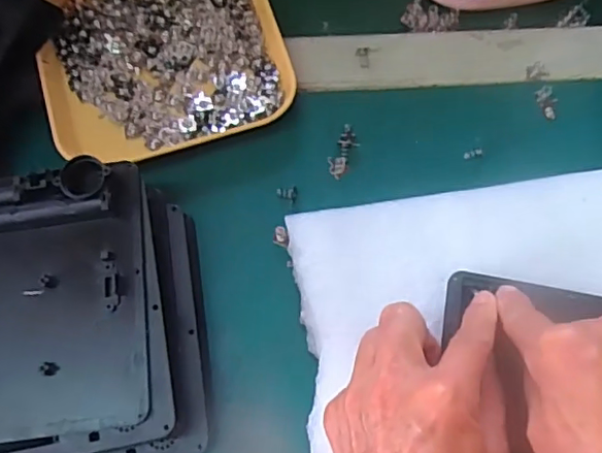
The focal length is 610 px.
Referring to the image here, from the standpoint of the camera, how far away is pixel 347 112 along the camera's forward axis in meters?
0.380

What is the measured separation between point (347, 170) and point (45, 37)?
20.5 cm

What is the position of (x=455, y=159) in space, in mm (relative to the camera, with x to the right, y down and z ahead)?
(94, -41, 368)

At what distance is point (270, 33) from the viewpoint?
38.7 cm

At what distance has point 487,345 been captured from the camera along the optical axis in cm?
27.3

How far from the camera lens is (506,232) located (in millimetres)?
337

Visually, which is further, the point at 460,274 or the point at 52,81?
the point at 52,81

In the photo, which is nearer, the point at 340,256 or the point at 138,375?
the point at 138,375

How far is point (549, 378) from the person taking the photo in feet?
0.764

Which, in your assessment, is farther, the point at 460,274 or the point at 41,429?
the point at 460,274

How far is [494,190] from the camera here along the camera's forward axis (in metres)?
0.345

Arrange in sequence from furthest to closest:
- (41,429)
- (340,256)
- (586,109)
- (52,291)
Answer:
(586,109) > (340,256) > (52,291) > (41,429)

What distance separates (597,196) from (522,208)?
4.4 centimetres

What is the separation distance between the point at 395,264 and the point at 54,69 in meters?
0.241

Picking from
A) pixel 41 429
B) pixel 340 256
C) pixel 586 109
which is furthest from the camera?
pixel 586 109

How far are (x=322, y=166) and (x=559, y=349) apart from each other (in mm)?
183

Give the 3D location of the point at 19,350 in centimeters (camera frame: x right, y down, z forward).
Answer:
(-13.8, 6.1, 29.8)

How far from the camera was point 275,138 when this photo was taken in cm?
37.3

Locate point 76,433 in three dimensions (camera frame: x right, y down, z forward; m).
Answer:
(-0.104, 0.097, 0.281)

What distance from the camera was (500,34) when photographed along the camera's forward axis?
0.395 metres

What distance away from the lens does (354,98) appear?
1.260 ft

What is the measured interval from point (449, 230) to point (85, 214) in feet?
0.641
